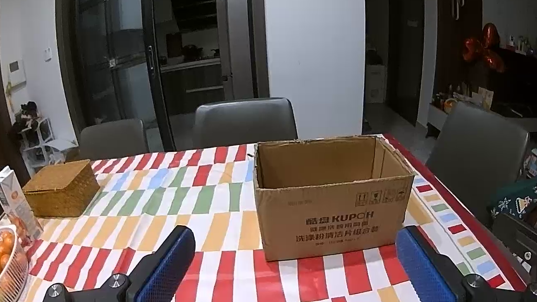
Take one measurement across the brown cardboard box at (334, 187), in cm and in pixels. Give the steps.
True size ≈ 20.2 cm
Edge pixels: (330, 138), (341, 252)
Size in the image = √((341 - 330)² + (252 - 138)²) = 115 px
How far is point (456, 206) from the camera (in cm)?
48.5
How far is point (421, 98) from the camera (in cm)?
262.4
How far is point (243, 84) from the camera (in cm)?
163.2
